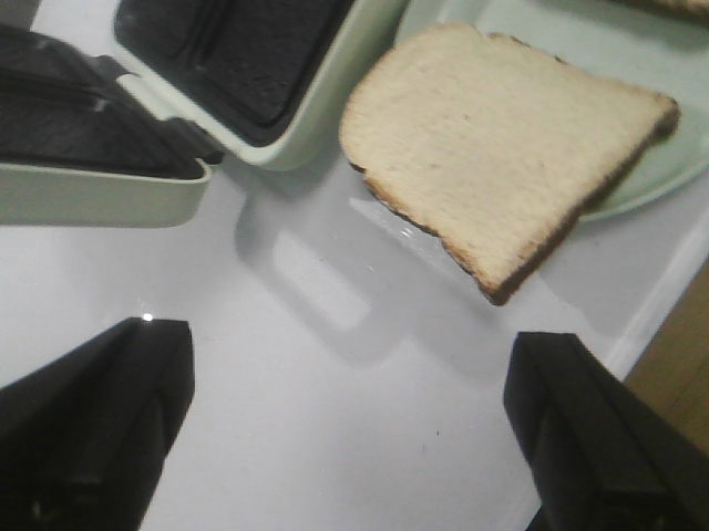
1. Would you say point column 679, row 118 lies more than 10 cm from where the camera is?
yes
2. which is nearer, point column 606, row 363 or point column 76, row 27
point column 606, row 363
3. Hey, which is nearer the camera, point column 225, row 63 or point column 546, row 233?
point column 546, row 233
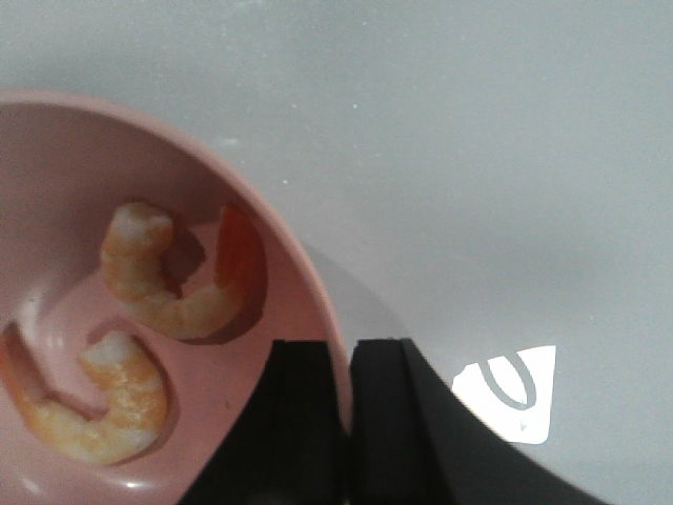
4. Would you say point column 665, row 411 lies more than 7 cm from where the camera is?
yes
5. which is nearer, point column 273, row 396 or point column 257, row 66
point column 273, row 396
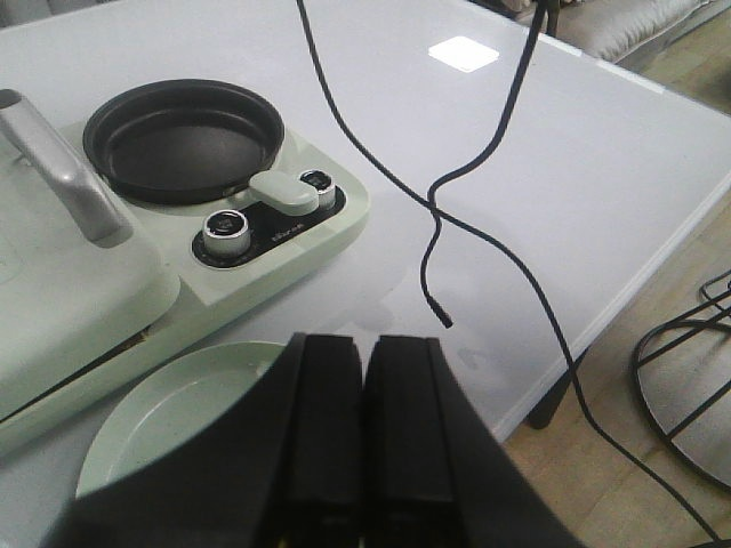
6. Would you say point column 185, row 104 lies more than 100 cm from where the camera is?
no
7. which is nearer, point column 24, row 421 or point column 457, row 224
point column 24, row 421
